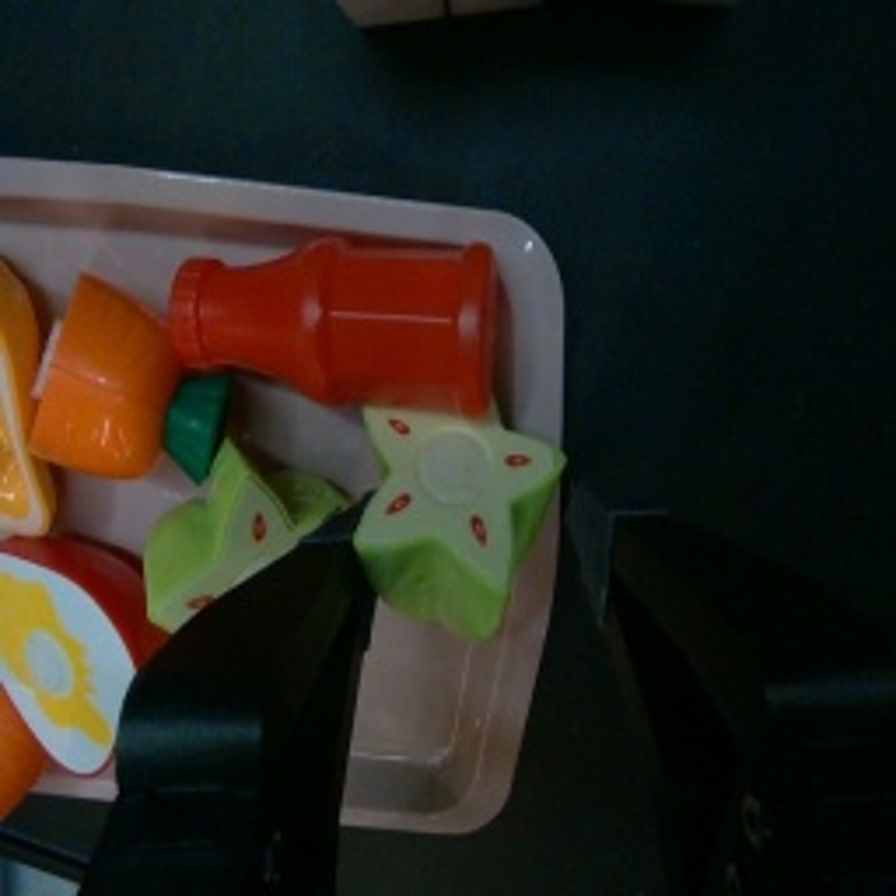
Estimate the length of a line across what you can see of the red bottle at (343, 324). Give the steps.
Real span ~ 7.6 cm
Edge pixels: (169, 316), (491, 331)
Span in pixels = sqrt((491 - 169)**2 + (331 - 316)**2) = 322 px
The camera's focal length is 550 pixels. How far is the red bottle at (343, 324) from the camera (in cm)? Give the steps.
Distance = focal length * real span / span in pixels = 550 * 7.6 / 322 = 13.0 cm
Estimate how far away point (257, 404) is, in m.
0.149
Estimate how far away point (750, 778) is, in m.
0.075
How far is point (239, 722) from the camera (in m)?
0.070
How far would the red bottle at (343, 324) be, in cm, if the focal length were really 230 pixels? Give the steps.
Distance = focal length * real span / span in pixels = 230 * 7.6 / 322 = 5.4 cm
